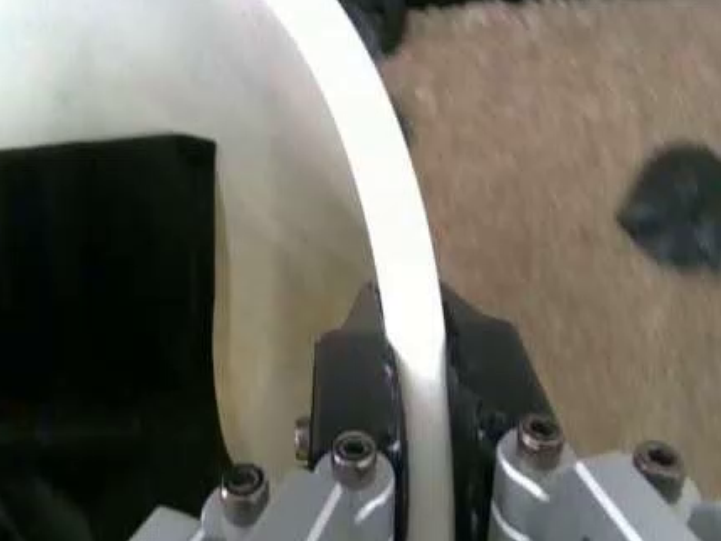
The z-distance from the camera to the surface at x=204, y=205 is 20.7cm.
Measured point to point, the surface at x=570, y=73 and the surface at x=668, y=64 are 6.0cm apart.
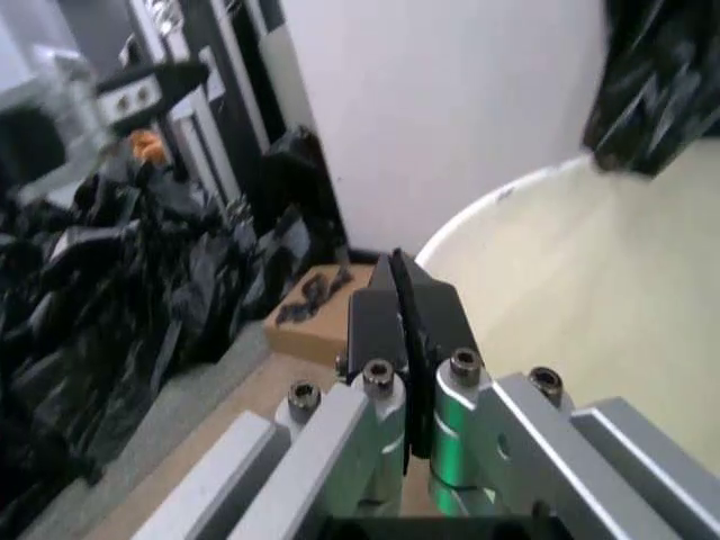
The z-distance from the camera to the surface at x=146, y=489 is 64.4cm.
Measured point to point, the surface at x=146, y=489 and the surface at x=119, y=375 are 30.0cm apart.
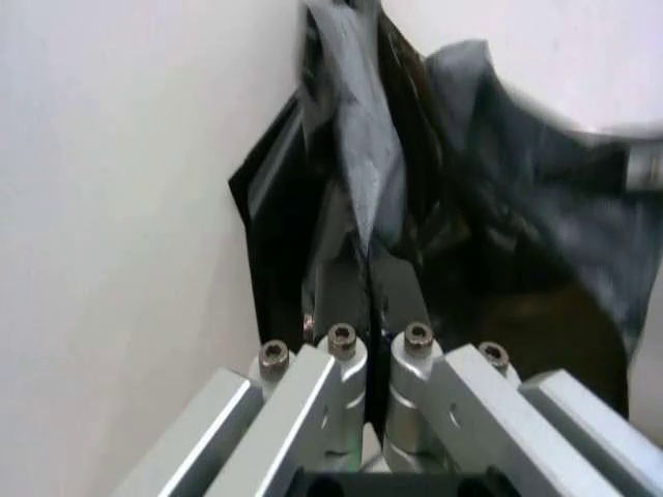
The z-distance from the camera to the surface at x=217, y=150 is 33.3cm.
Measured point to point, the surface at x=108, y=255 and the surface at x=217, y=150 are 12.2cm apart.
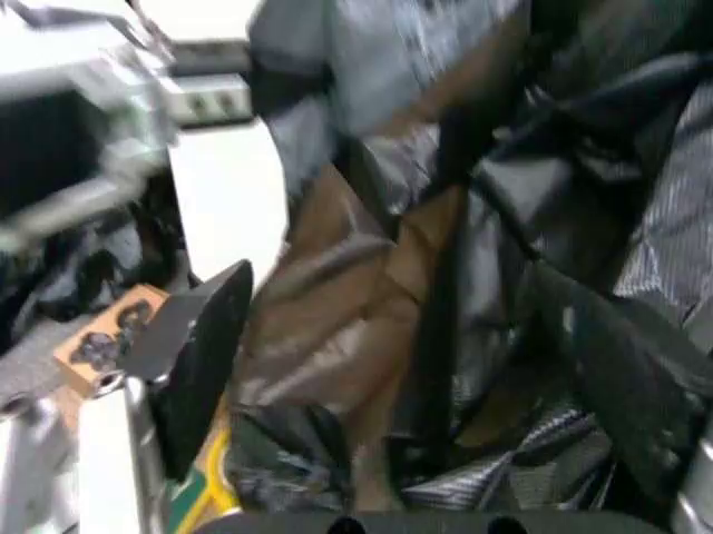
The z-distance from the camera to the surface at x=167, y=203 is 83.5cm.
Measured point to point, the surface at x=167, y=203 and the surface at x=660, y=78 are 87.4cm apart.
